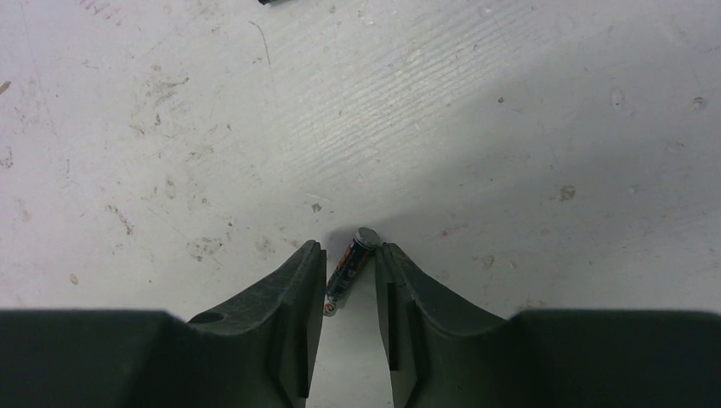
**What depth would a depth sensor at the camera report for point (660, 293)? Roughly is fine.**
0.12 metres

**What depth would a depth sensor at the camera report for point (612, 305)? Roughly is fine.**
0.13 metres

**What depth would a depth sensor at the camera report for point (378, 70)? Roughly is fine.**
0.13 metres

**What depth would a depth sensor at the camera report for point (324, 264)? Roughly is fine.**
0.15 metres

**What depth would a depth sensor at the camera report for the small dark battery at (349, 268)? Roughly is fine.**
0.15 metres

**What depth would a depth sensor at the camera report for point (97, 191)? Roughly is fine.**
0.19 metres

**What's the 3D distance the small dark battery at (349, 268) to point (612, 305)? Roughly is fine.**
0.10 metres

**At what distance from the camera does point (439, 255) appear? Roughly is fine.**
0.15 metres

